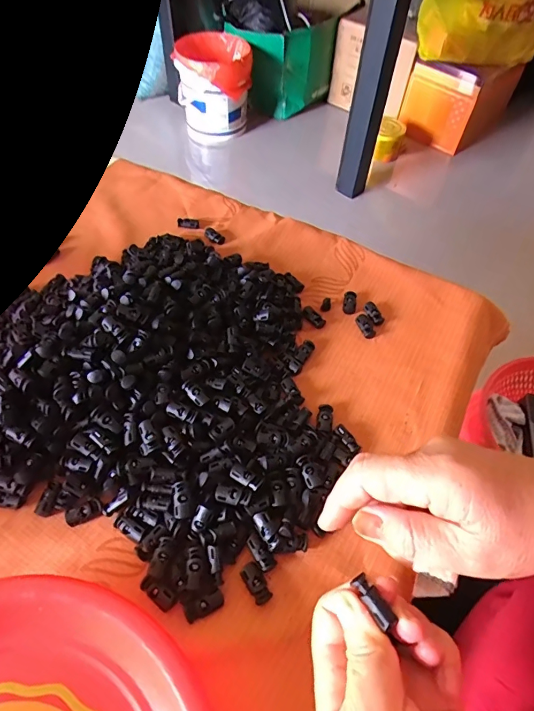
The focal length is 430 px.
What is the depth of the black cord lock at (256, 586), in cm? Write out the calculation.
Edges: (246, 564), (266, 602)
Real span ≈ 3.1 cm
Span in the image = √((266 − 246)² + (602 − 564)²) = 43 px
Distance from the camera = focal length × real span ÷ span in the image = 430 × 3.1 ÷ 43 = 31.0 cm
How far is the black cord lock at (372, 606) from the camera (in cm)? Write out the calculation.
Edges: (356, 576), (392, 630)
Real span ≈ 3.4 cm
Span in the image = √((392 − 356)² + (630 − 576)²) = 65 px
Distance from the camera = focal length × real span ÷ span in the image = 430 × 3.4 ÷ 65 = 22.5 cm
